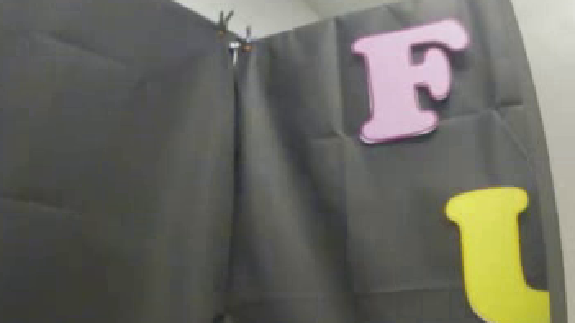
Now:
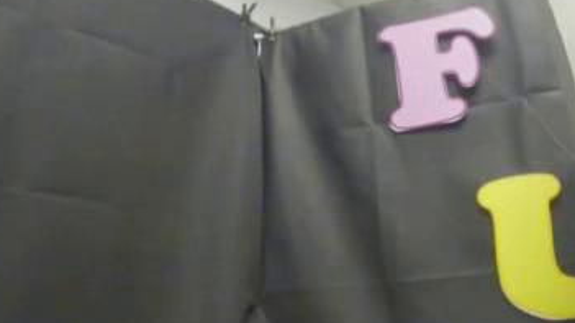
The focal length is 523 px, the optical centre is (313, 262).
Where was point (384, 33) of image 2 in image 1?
[358, 44]
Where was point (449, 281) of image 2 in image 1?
[415, 293]
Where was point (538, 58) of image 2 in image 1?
[508, 70]
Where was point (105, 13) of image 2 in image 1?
[81, 21]
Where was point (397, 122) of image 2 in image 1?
[367, 133]
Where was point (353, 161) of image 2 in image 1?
[322, 172]
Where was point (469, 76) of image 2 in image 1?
[441, 88]
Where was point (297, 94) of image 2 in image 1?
[270, 104]
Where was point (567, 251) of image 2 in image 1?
[531, 265]
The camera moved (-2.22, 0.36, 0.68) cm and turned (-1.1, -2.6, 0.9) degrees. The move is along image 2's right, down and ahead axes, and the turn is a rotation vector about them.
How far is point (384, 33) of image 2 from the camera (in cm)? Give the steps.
Same point in image 1: (358, 44)
Lens distortion: too large to triangulate
Depth by eye ≈ 137.7 cm
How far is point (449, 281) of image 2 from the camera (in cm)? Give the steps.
Same point in image 1: (415, 293)
Lens distortion: small
Without the rotation = (415, 293) rotated by (1.1, 2.6, -0.9) degrees = (440, 281)
Disparity in x = 440 - 449 = -9 px, too small to triangulate
Depth by eye ≈ 124.1 cm
